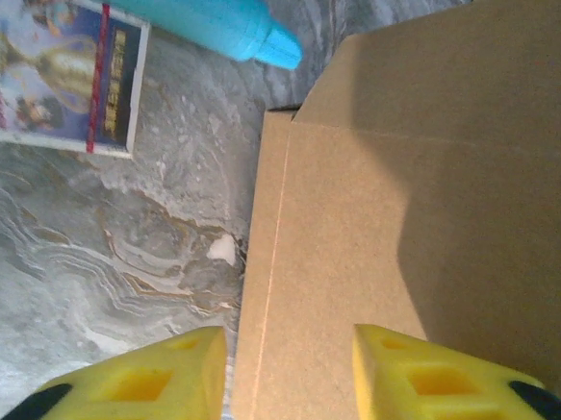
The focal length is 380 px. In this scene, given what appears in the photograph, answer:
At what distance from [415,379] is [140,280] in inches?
6.48

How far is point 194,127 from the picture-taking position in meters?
0.20

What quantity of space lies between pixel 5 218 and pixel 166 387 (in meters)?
0.14

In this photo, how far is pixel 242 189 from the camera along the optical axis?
234mm

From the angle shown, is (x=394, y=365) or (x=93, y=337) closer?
(x=394, y=365)

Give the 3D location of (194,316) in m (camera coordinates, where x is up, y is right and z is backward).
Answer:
(-0.064, -0.052, -0.228)

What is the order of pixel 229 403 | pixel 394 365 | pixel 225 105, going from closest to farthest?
pixel 394 365, pixel 225 105, pixel 229 403

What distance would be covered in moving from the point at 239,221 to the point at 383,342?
16.6 centimetres

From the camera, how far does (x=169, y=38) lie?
186 mm

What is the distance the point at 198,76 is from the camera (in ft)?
0.66

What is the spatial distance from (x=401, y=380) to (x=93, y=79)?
0.503 feet

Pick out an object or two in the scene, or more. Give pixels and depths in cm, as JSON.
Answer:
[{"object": "printed book", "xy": [61, 64], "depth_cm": 14.3}, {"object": "blue cylinder", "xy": [201, 6], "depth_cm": 16.4}]

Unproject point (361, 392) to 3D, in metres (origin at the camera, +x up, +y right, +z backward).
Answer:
(-0.041, 0.018, -0.085)

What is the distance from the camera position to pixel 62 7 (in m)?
0.14

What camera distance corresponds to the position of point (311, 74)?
0.25 meters

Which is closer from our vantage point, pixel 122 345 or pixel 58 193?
pixel 58 193

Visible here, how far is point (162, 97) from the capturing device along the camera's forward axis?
0.622ft

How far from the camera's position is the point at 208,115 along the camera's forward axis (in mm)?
208
